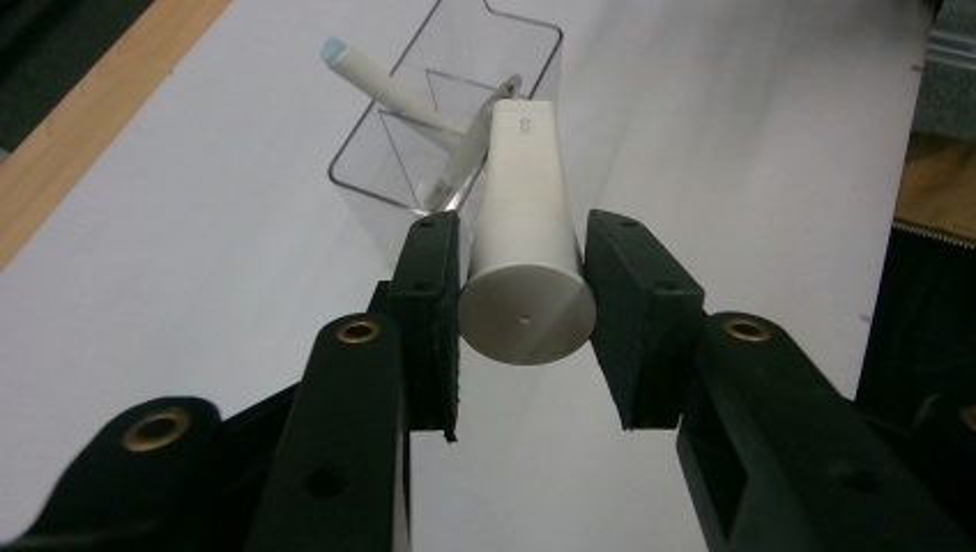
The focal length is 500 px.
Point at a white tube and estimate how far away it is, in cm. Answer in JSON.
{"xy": [344, 58], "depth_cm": 19.4}
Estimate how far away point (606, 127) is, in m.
0.328
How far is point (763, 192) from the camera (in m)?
0.300
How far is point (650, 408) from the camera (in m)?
0.080
